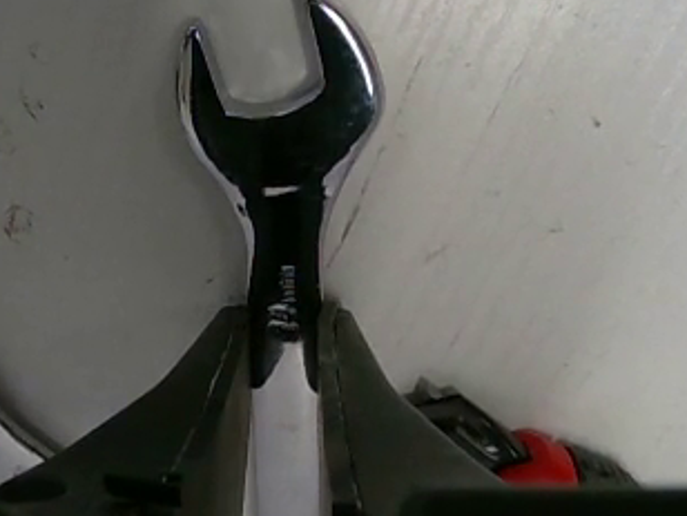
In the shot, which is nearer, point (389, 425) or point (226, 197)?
point (389, 425)

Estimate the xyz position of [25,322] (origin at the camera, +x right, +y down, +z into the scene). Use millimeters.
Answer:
(-54, 11, 146)

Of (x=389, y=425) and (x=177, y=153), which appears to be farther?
(x=177, y=153)

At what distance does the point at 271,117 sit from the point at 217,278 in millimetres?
31

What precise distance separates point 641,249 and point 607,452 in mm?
46

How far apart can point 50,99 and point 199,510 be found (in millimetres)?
71

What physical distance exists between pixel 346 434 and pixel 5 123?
7.3cm

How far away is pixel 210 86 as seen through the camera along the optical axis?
0.124 m

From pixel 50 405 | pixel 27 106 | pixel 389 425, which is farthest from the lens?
pixel 50 405

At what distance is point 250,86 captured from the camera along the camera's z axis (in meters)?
0.125

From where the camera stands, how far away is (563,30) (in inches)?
4.91

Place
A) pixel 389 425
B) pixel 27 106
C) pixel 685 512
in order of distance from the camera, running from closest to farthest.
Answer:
pixel 685 512, pixel 389 425, pixel 27 106

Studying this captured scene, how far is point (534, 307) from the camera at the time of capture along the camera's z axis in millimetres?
150

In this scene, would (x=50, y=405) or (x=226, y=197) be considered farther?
(x=50, y=405)

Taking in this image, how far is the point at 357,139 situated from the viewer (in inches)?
5.05

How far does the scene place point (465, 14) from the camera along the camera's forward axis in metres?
0.123

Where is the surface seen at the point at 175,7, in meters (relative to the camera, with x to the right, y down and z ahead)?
(-0.023, -0.035, 0.119)

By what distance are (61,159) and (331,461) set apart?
71 mm

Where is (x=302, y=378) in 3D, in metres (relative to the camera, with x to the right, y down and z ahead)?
(-0.007, 0.020, 0.149)

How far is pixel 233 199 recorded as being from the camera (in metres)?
0.133

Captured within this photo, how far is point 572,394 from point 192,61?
0.091 m

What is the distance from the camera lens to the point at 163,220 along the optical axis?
0.136 m

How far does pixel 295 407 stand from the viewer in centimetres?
15.2
